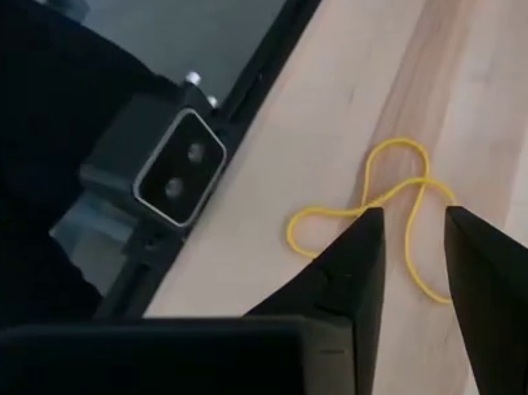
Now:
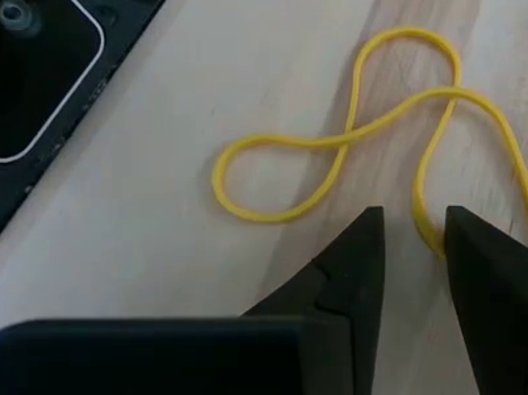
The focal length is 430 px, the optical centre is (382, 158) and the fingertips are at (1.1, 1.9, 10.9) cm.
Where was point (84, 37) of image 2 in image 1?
[216, 152]
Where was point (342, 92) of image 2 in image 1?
[358, 182]
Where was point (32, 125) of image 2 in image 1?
[191, 203]
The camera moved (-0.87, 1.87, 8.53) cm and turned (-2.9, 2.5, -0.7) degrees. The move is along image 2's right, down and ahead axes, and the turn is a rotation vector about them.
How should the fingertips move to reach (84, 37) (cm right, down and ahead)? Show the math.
Same point in image 1: (216, 152)
Lens distortion: small
Corrected for the turn = (216, 152) rotated by (2.9, -2.5, 0.7) degrees = (194, 128)
Parallax in x = 194 - 84 = 110 px
Pixels from centre = 194 - 382 = -188 px
Depth = (focal length · move right - pixels from centre · move ahead) / parallax = (430 · (-0.87) - (-188) · 8.53) / 110 = (-374.1 - (-1603.64)) / 110 = 1229.54 / 110 = 11.2 cm
Right of the camera = (x - centre x) · depth / focal length = (84 - 382) · 11.2 / 430 = -7.8 cm
Down from the camera = (y - centre y) · depth / focal length = (37 - 158) · 11.2 / 430 = -3.2 cm
Offset = (right, down, depth) - fingertips = (-7.8, -3.2, 11.2) - (1.1, 1.9, 10.9) = (-8.9, -5.1, 0.3) cm
If I closed now, would that point be between the fingertips? no
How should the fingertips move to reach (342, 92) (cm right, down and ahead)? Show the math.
Same point in image 1: (358, 182)
Lens distortion: small
Corrected for the turn = (358, 182) rotated by (2.9, -2.5, 0.7) degrees = (339, 160)
Parallax in y = 160 - 92 = 68 px
Pixels from centre = 160 - 158 = 2 px
Depth = (focal length · move down - pixels from centre · move ahead) / parallax = (430 · 1.87 - 2 · 8.53) / 68 = (804.1 - 17.06) / 68 = 787.04 / 68 = 11.6 cm
Right of the camera = (x - centre x) · depth / focal length = (342 - 382) · 11.6 / 430 = -1.1 cm
Down from the camera = (y - centre y) · depth / focal length = (92 - 158) · 11.6 / 430 = -1.8 cm
Offset = (right, down, depth) - fingertips = (-1.1, -1.8, 11.6) - (1.1, 1.9, 10.9) = (-2.2, -3.7, 0.7) cm
If I closed now, would that point be between the fingertips? no
